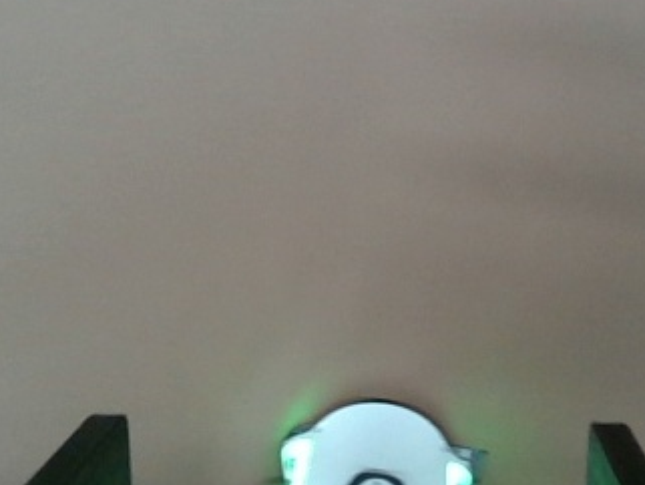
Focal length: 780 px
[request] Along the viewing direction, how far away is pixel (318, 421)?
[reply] 79.8 cm
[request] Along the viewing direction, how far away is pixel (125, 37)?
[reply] 65.0 cm
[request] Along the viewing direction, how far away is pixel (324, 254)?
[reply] 71.5 cm
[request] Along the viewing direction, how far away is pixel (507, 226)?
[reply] 67.9 cm
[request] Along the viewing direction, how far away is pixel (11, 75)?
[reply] 67.8 cm
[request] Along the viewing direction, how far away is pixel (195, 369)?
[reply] 78.8 cm
